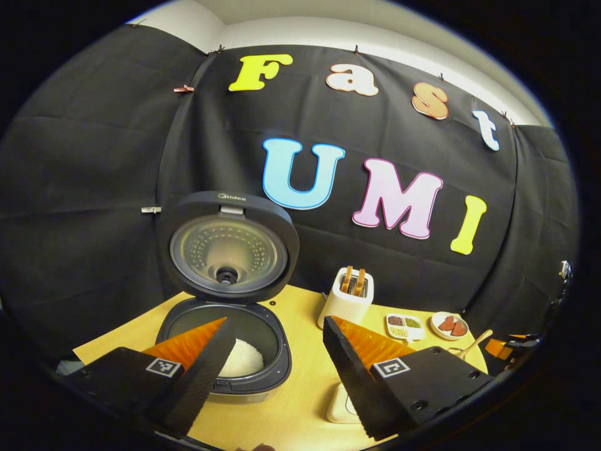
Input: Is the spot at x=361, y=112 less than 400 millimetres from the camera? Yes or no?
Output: No.
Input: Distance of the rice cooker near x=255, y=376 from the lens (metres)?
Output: Estimated at 0.204 metres.
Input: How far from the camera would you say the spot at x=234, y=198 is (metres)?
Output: 0.253 metres or so.
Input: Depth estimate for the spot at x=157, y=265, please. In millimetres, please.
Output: 844 millimetres.
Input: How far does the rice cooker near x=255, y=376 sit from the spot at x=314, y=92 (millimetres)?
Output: About 1041 millimetres apart.
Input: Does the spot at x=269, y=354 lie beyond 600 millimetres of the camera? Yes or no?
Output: No.
